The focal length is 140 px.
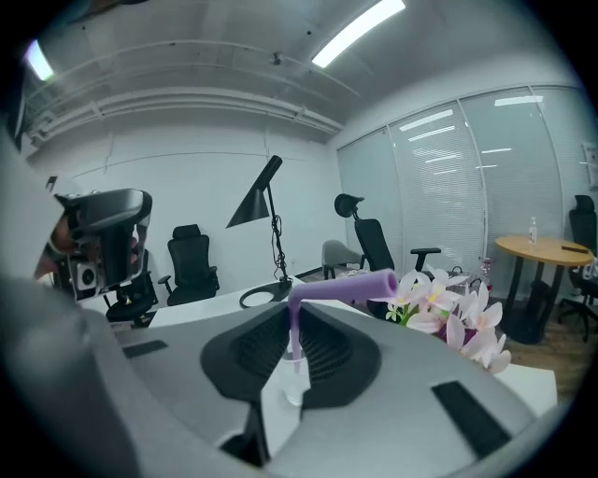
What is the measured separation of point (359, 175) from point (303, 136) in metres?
1.336

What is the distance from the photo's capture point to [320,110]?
2.350 m

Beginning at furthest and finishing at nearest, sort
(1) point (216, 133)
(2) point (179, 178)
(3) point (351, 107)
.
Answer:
(3) point (351, 107), (1) point (216, 133), (2) point (179, 178)

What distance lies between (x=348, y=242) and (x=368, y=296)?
284.0 centimetres

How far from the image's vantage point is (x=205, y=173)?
162.1 cm

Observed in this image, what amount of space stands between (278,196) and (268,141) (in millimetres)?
993

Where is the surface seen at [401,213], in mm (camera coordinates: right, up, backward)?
(1500, 322, -1801)

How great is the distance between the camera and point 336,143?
250.8 cm

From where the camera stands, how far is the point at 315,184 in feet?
8.382

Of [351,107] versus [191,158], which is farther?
[351,107]

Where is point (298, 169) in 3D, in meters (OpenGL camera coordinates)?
(-0.012, 1.174, -2.381)

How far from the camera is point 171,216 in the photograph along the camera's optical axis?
1.412m

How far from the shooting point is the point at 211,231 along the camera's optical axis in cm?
168.5

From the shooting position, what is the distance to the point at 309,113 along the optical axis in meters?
1.838

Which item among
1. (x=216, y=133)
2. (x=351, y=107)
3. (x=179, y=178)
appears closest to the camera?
(x=179, y=178)

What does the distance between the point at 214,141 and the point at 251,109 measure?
71.2 centimetres

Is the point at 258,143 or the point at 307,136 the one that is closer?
the point at 258,143

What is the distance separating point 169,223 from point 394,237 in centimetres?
315.1

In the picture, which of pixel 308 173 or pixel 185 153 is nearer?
pixel 185 153

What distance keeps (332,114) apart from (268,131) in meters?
1.489

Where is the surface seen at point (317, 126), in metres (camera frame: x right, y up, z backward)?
(0.327, 1.978, -2.184)

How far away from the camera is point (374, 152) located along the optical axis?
194.6 centimetres

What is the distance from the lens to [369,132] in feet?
6.167
